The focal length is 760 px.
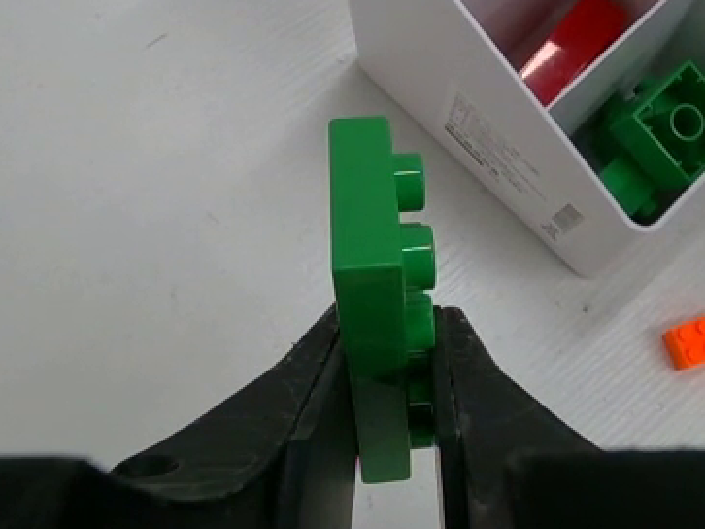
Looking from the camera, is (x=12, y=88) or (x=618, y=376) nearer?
(x=618, y=376)

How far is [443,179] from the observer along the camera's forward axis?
31.2 centimetres

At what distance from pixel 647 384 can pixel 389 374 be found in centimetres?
19.7

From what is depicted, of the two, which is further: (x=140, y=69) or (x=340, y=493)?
(x=140, y=69)

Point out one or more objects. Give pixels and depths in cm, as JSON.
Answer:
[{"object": "green rectangular plastic brick", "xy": [377, 246], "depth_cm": 10.5}, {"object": "green studded brick", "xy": [671, 131], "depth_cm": 25.4}, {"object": "red brick", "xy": [573, 45], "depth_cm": 28.6}]

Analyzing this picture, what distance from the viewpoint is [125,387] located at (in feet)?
0.98

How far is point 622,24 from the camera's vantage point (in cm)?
28.7

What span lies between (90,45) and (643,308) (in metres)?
0.26

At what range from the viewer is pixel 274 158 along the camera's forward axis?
0.32 meters

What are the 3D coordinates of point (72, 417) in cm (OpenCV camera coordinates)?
(-10.4, 5.7, 29.8)

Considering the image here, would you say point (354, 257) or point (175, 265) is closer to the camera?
point (354, 257)

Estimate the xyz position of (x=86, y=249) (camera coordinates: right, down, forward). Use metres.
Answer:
(-0.106, -0.006, 0.315)

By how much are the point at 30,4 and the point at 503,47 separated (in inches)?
8.30

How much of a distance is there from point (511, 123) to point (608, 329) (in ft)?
0.33

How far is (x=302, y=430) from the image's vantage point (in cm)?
8.7

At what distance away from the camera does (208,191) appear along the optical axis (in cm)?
31.8

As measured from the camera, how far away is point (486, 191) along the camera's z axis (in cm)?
31.0

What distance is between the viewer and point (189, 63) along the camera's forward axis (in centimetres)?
33.4
